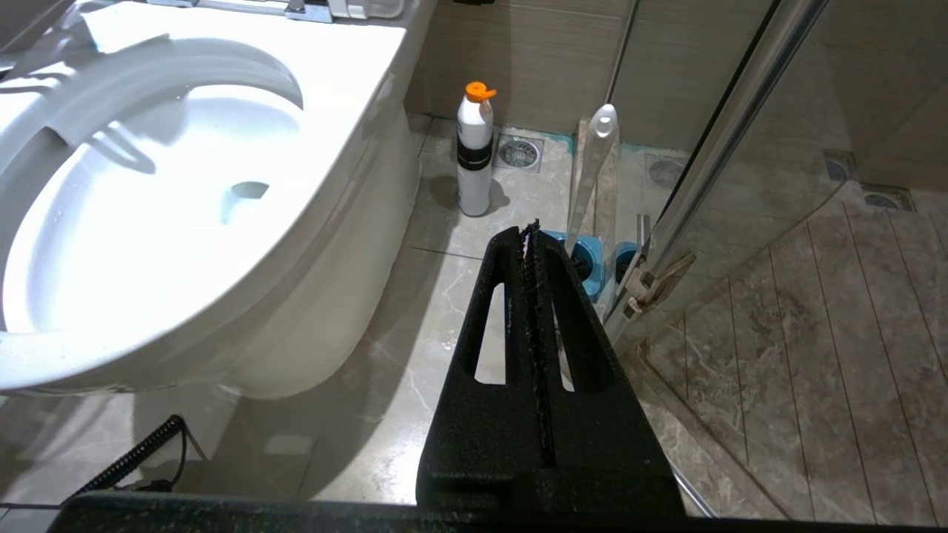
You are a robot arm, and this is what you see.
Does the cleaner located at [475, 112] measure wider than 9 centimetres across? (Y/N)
N

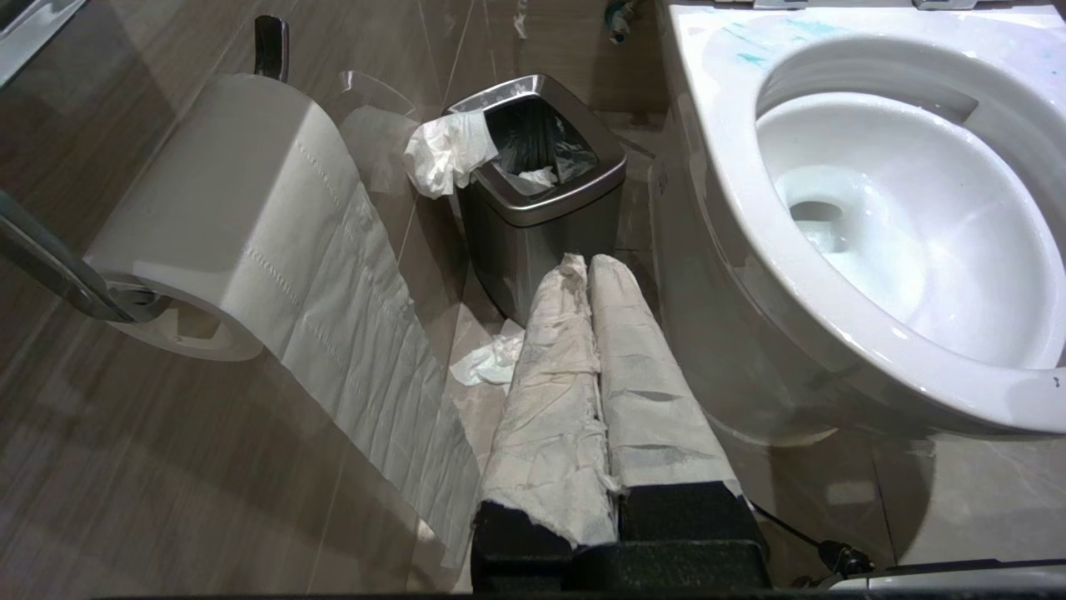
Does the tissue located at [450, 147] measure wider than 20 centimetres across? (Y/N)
N

